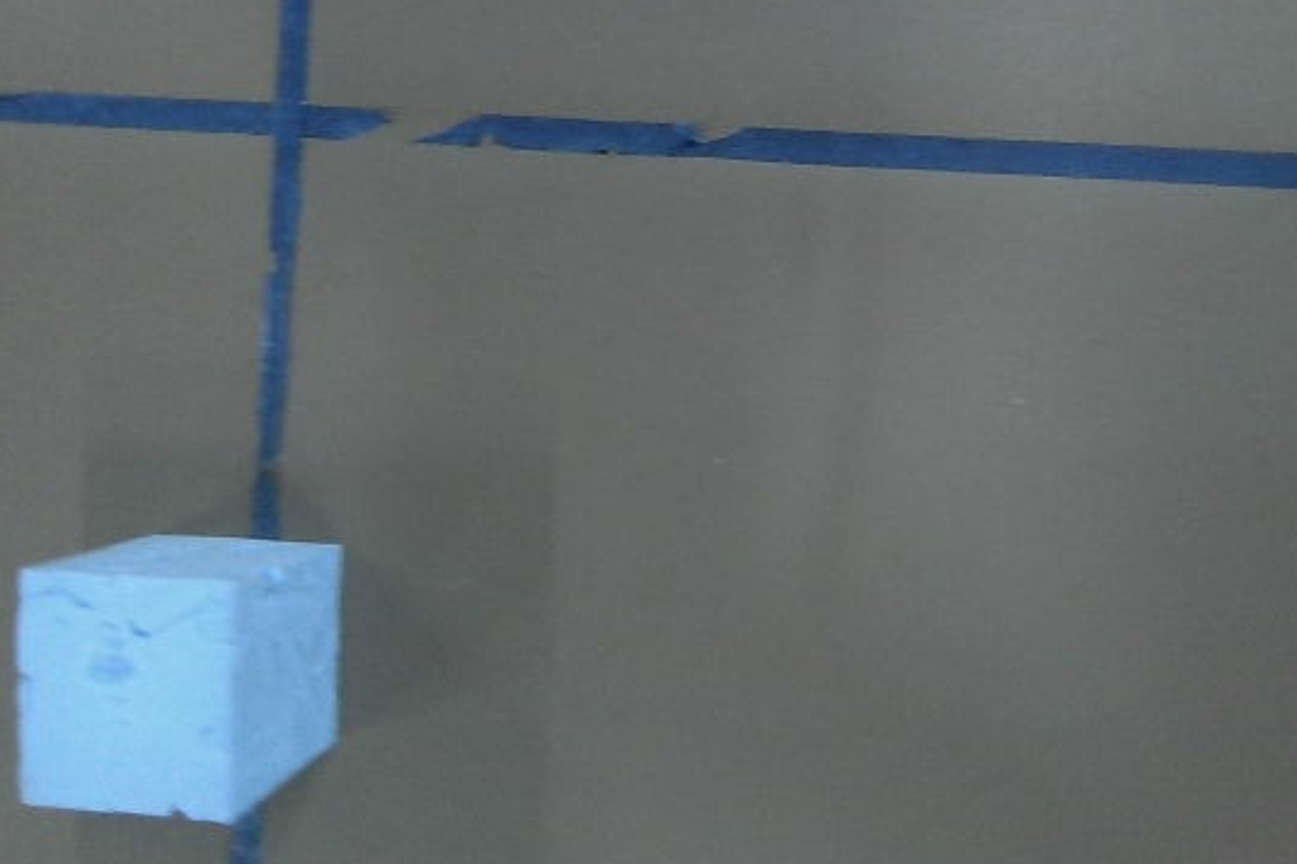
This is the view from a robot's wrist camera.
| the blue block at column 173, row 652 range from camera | 27.7 centimetres |
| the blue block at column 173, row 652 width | 8.1 centimetres |
